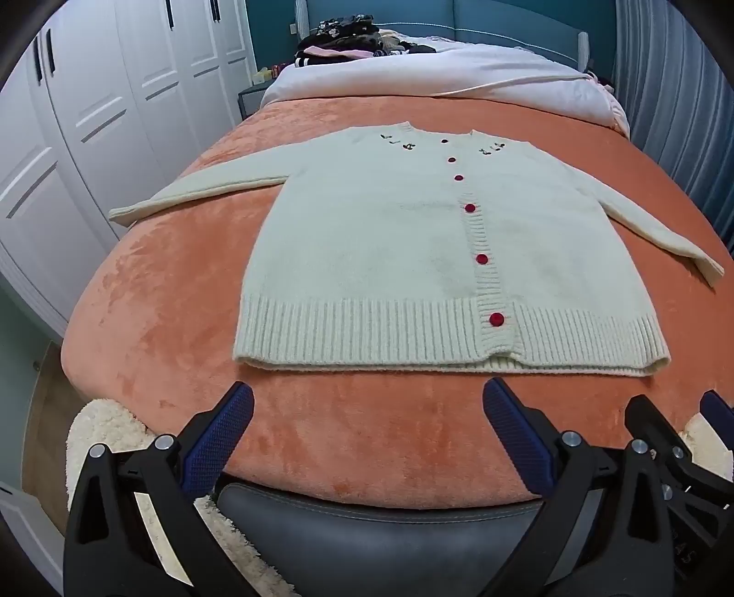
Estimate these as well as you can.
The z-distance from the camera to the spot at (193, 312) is 10in.
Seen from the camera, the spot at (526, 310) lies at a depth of 9in.
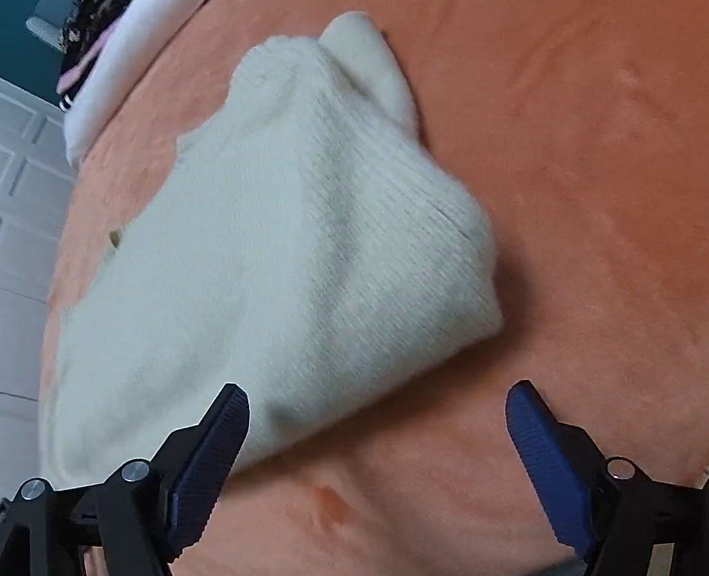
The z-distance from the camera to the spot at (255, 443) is 5in.
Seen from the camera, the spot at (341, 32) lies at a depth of 8in.
